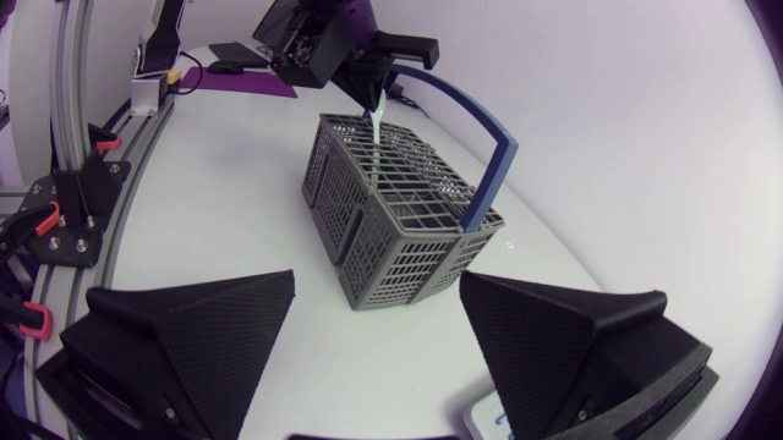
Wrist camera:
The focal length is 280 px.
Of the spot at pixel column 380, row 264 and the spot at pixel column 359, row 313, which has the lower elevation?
the spot at pixel column 359, row 313
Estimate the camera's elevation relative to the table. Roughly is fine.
approximately 9 inches
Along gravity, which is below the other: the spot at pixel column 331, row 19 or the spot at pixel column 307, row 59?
the spot at pixel column 307, row 59
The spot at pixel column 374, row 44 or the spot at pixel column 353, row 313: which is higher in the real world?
the spot at pixel column 374, row 44
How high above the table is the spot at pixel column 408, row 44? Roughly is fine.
approximately 9 inches
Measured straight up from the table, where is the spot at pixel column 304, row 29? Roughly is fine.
approximately 9 inches
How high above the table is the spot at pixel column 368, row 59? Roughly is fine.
approximately 8 inches
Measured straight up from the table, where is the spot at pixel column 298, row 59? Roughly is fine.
approximately 8 inches
